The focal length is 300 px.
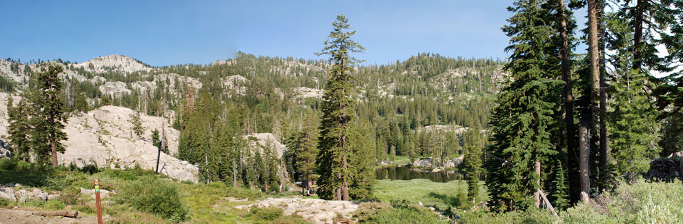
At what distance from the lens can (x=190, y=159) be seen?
72.9 m

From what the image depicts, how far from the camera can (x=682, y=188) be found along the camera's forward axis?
9914mm

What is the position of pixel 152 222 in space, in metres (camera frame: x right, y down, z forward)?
(-8.24, 4.80, 12.93)

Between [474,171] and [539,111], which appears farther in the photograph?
[474,171]

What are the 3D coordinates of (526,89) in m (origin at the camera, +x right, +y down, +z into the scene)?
(10.92, -1.31, 17.58)

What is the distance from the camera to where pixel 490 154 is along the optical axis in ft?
78.4

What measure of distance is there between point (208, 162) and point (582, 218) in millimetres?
68553

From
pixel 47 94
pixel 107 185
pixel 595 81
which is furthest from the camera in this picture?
pixel 47 94

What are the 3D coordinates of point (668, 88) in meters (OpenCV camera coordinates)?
(18.54, -1.33, 16.83)

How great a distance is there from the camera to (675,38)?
16.8 m

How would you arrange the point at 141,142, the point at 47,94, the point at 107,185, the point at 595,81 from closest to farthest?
the point at 595,81 < the point at 107,185 < the point at 47,94 < the point at 141,142

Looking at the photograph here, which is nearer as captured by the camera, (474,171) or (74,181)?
(74,181)

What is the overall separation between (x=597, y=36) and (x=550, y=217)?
13.6 meters

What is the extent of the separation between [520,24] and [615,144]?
29.7 ft

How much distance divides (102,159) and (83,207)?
48.8 meters

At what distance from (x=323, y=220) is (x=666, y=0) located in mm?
23874

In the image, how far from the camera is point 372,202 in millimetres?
19016

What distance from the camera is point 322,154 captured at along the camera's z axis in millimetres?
26656

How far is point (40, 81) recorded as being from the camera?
31.5m

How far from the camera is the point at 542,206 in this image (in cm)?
1781

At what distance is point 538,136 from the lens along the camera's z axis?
17312 mm

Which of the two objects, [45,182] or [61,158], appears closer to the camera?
[45,182]

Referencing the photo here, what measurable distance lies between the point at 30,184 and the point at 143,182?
18.5 feet
